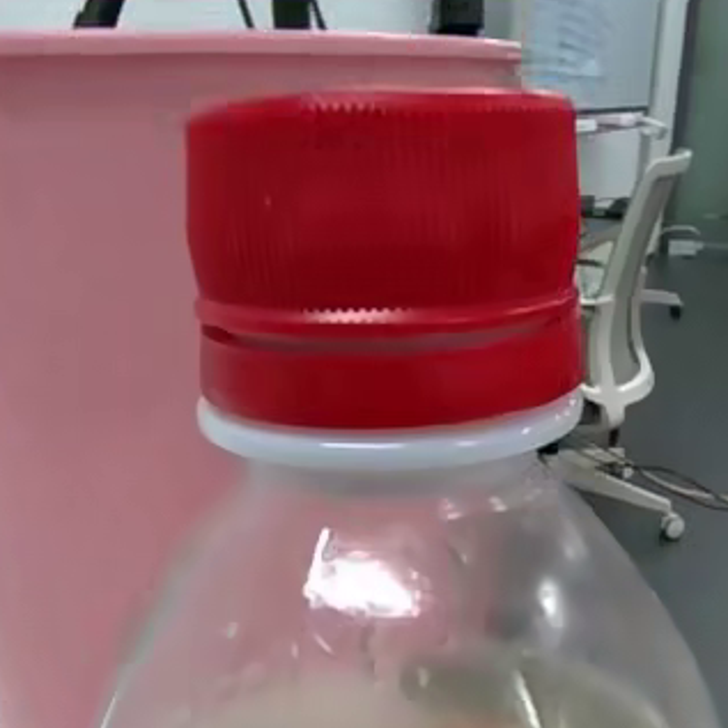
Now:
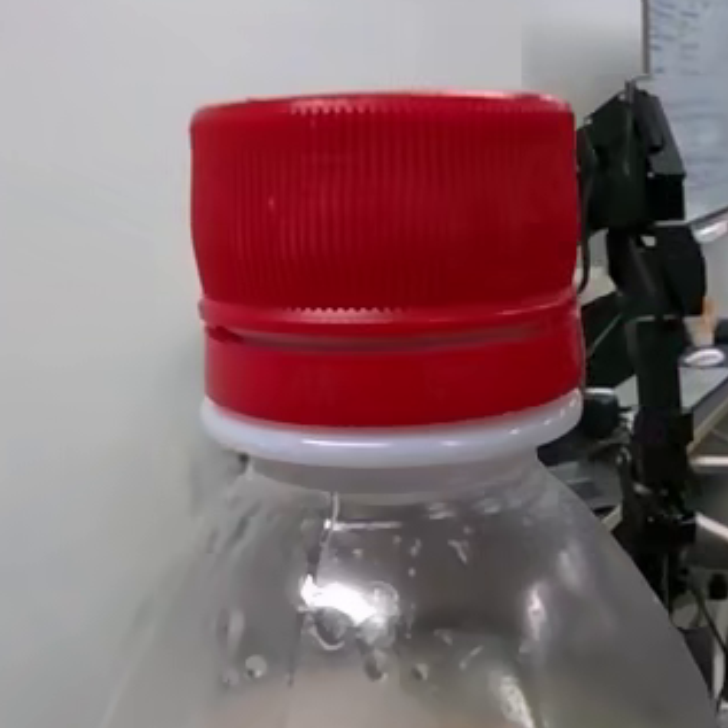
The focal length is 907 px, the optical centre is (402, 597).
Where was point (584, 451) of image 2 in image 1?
hidden
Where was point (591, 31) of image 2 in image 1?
out of view
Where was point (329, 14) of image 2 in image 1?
out of view
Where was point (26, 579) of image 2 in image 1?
out of view
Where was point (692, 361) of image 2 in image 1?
hidden
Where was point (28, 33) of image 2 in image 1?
out of view
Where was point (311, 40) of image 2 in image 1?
out of view
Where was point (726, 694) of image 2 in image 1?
hidden
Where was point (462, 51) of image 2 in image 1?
out of view
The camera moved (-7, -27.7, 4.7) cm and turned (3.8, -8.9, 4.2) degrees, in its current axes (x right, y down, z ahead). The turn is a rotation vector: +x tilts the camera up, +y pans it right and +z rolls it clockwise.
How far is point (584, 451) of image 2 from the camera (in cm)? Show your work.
In image 1: hidden, so can't triangulate
Estimated depth ≈ 174.9 cm
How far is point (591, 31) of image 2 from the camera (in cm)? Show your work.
In image 1: out of view, so can't triangulate
Estimated depth ≈ 298.6 cm
